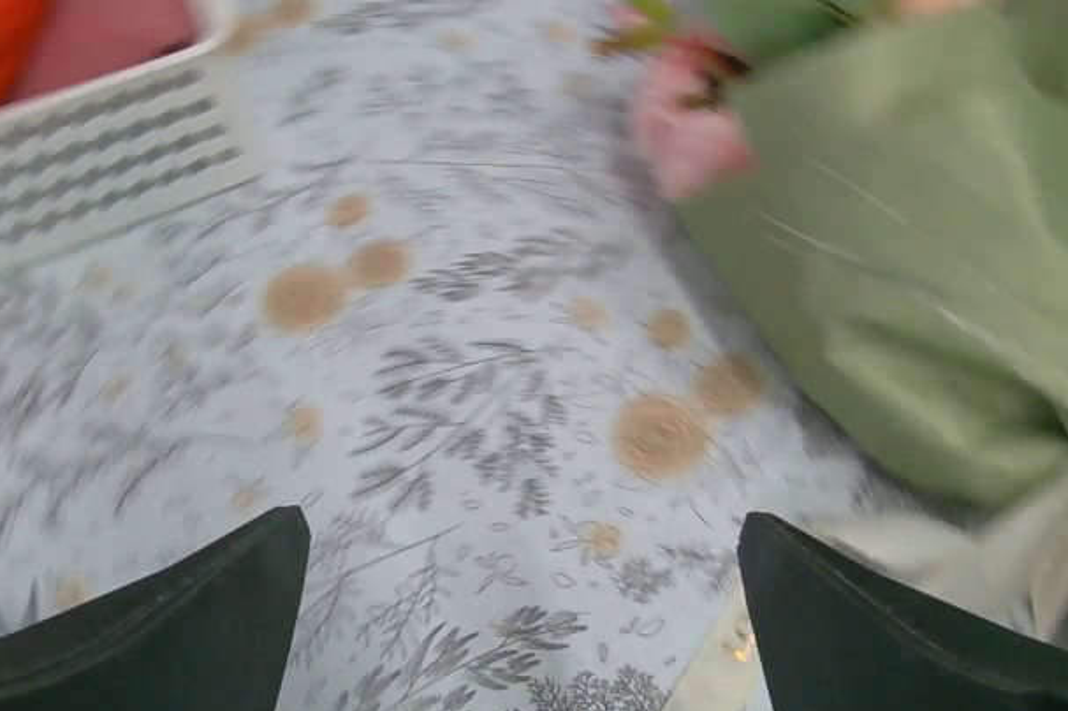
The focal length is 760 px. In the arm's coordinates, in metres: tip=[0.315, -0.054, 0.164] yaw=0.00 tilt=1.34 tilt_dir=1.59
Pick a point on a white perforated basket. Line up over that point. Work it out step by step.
White perforated basket: at (50, 171)
Where the gripper would land: (555, 664)
Gap right in the image ≈ -0.228 m
Gap up in the image ≈ 0.208 m
Image right, in the arm's axes = (cos(yaw), sin(yaw)) = (cos(0.00), sin(0.00)) = (1.000, 0.000)
Image up, in the arm's axes = (-sin(yaw), cos(yaw)) = (0.000, 1.000)
Move = gap right * image right + gap up * image up = -0.228 * (1.000, 0.000) + 0.208 * (0.000, 1.000) = (-0.228, 0.208) m
Goal = tip + move = (0.315, -0.054) + (-0.228, 0.208) = (0.087, 0.154) m
Distance to move = sqrt((-0.228)^2 + 0.208^2) = 0.309 m
Lined up already (within 0.02 m)? 0.309 >= 0.02, so no
